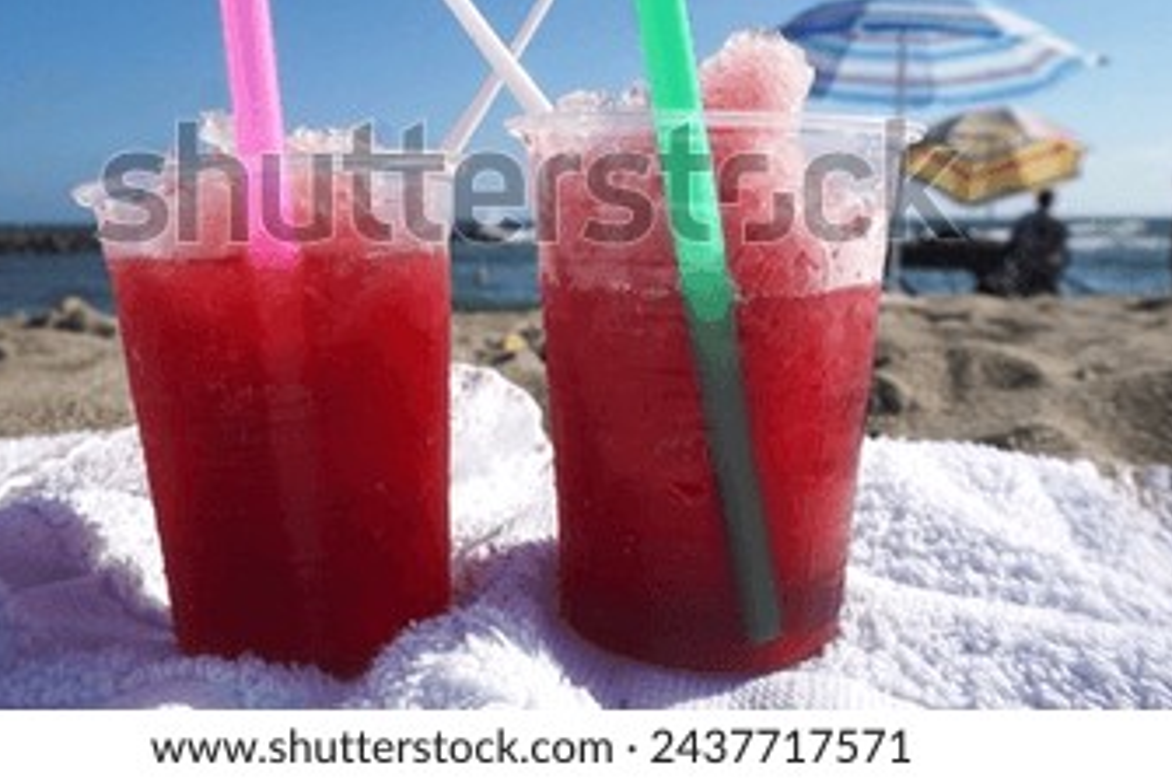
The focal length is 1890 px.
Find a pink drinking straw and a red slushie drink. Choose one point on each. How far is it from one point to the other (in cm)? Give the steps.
Pink drinking straw: pixel (243, 5), depth ~ 42.6 cm
Red slushie drink: pixel (652, 372), depth ~ 43.3 cm
Difference in the image plane ~ 12.5 cm
Depth difference = 43.3 - 42.6 = 0.7 cm
Straight-line distance = sqrt(difference in the image plane**2 + depth difference**2) = sqrt(12.5**2 + 0.7**2) = 12.5 cm
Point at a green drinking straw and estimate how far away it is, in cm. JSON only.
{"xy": [683, 176], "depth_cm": 42.1}
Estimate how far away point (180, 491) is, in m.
0.438
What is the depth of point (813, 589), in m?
0.445
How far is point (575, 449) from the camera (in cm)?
45.2
